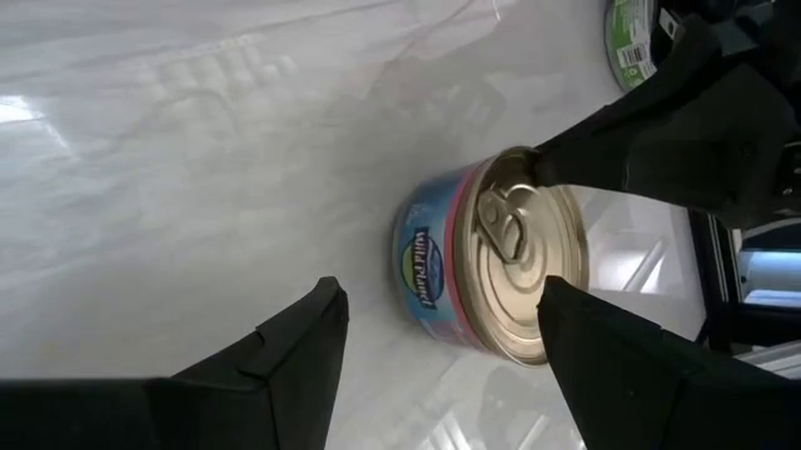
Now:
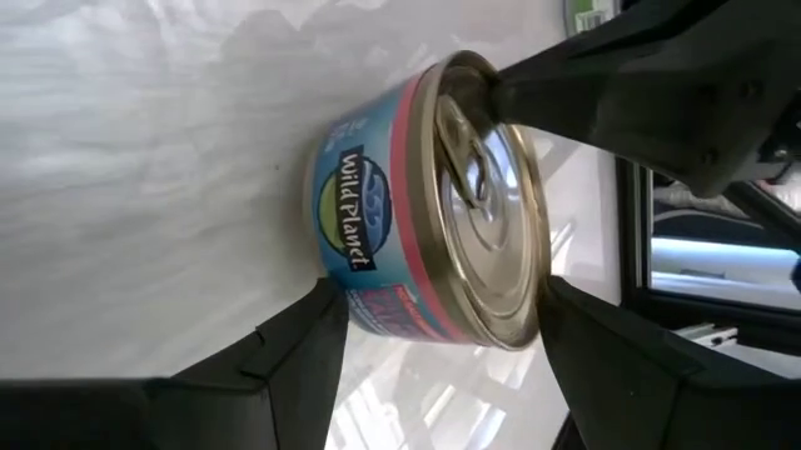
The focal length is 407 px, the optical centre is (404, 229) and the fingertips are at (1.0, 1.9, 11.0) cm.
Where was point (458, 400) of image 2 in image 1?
[551, 431]
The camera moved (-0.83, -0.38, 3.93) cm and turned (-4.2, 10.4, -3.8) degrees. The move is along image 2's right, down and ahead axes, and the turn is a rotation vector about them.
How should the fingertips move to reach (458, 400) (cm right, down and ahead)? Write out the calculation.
Match in image 1: (551, 431)
Lens distortion: small
Corrected for the turn = (551, 431) rotated by (4.2, -10.4, 3.8) degrees = (457, 393)
Shift in y = 393 - 400 = -7 px, too small to triangulate
Estimated depth ≈ 20.8 cm
Right of the camera = (x - centre x) · depth / focal length = (458 - 404) · 20.8 / 407 = 2.8 cm
Down from the camera = (y - centre y) · depth / focal length = (400 - 229) · 20.8 / 407 = 8.7 cm
From the fingertips = (right, down, depth) - fingertips = (2.8, 8.7, 20.8) - (1.0, 1.9, 11.0) = (1.8, 6.8, 9.8) cm
Would the fingertips close on that exact spot? no
